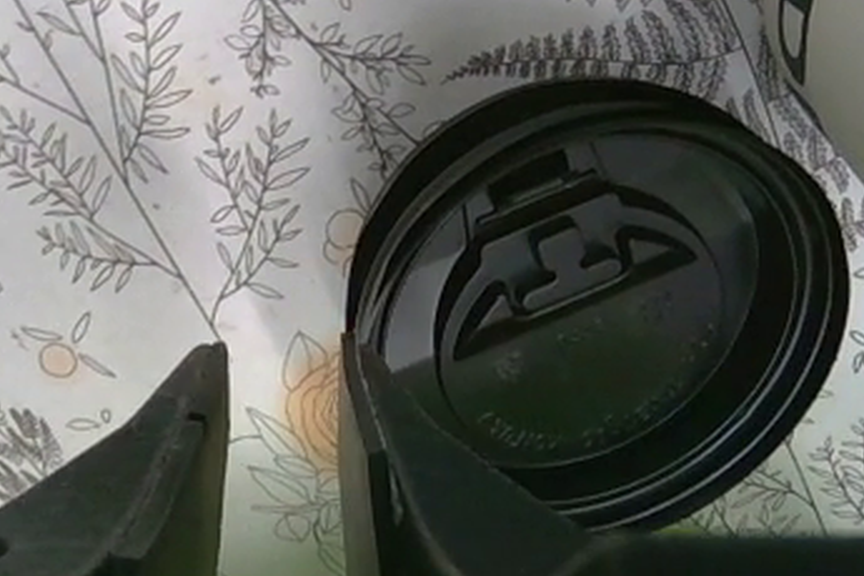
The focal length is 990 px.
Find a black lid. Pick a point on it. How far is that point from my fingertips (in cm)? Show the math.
Where the fingertips would meet: at (282, 365), depth ≈ 14.9 cm
Black lid: at (599, 279), depth ≈ 18.1 cm
Forward = object depth − fingertip depth = 18.1 − 14.9 = 3.2 cm
Right of the fingertips ≈ 5.8 cm
Down from the fingertips ≈ -1.2 cm
Distance = √(forward² + right² + down²) = √(3.2² + 5.8² + (-1.2)²) = 6.7 cm
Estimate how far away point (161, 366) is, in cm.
23.4
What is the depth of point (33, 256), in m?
0.22
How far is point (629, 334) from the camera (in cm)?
18.5
